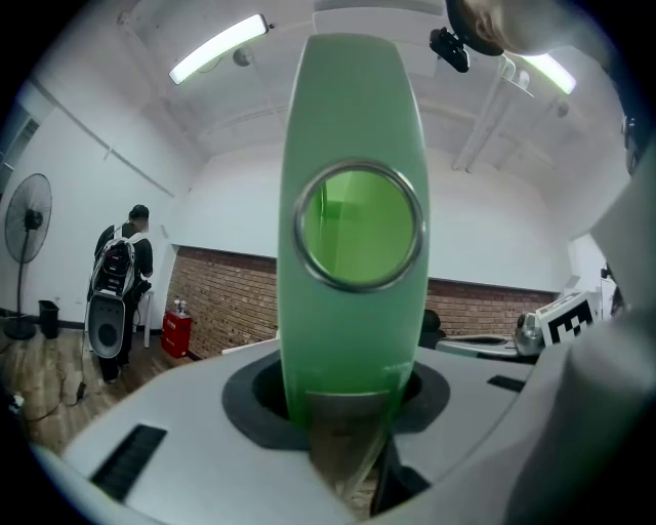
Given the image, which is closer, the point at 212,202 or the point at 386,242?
the point at 386,242

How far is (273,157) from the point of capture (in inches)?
67.96

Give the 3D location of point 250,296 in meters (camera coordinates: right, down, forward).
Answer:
(-0.816, 0.365, 1.444)

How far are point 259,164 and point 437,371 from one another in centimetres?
234.2

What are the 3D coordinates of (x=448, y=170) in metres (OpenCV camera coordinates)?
(1.344, -1.036, 1.370)

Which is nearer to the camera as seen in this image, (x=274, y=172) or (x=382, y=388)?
(x=382, y=388)

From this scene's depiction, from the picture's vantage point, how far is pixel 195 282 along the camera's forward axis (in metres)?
1.587

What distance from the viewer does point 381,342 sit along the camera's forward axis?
55mm

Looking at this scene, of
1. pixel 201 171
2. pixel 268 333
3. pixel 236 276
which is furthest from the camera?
pixel 201 171

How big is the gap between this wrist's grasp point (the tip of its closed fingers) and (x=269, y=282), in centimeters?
149.2

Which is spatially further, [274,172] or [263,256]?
[274,172]

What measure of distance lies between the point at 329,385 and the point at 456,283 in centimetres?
167.6

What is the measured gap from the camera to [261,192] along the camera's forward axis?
1591 millimetres

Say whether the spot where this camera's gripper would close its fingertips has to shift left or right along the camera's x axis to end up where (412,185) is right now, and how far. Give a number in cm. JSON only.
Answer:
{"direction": "right", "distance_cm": 2.2}

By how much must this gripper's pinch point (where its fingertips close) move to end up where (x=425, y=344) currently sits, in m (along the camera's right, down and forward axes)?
(0.668, 0.541, 0.814)

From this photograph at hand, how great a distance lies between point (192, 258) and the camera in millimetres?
1686

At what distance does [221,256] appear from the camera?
1.618 metres

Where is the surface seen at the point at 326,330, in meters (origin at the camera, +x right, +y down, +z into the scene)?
(-0.002, 0.027, 0.056)

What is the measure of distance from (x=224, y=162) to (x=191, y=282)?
6.063 ft

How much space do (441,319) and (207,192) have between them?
3.214m

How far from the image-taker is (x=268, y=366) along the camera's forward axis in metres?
0.066

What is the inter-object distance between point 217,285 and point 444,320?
236.3cm

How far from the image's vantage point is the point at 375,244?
0.195ft

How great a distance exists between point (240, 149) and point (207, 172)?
0.664 m

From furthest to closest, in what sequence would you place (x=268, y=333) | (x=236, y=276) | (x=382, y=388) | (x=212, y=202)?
(x=212, y=202) > (x=236, y=276) > (x=268, y=333) > (x=382, y=388)

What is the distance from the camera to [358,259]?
0.199 ft

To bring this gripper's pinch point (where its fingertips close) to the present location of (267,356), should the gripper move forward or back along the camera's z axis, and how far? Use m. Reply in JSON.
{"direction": "back", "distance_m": 0.036}
